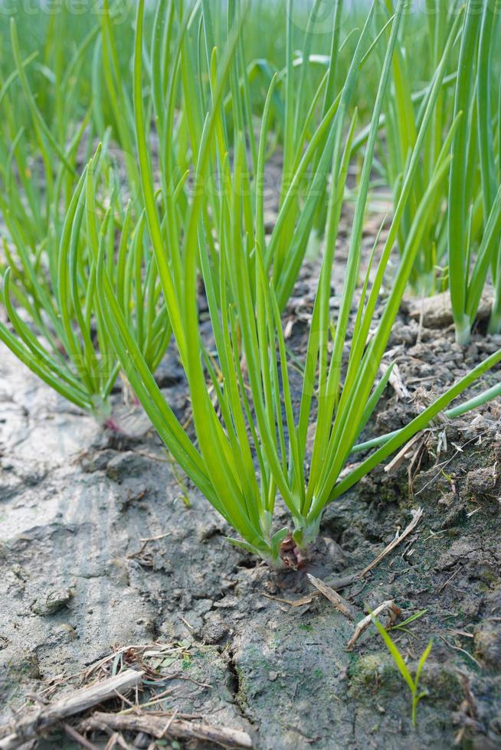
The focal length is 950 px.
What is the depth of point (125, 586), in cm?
59.1
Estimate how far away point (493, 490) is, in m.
0.546
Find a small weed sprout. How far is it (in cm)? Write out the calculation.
Location: (404, 666)
Endpoints: (374, 615), (416, 725)
Span in pixels = √((416 - 374)² + (725 - 615)²) = 118 px
Actual span ≈ 5.8 cm
Distance from the camera = focal length × actual span / span in pixels = 950 × 5.8 / 118 = 46.7 cm
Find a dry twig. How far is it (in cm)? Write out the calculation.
Location: (334, 598)
Endpoints: (307, 574), (355, 616)
Span in pixels = √((355 - 307)² + (616 - 574)²) = 64 px
Actual span ≈ 3.6 cm
Distance from the camera = focal length × actual span / span in pixels = 950 × 3.6 / 64 = 53.4 cm
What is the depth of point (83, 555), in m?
0.615
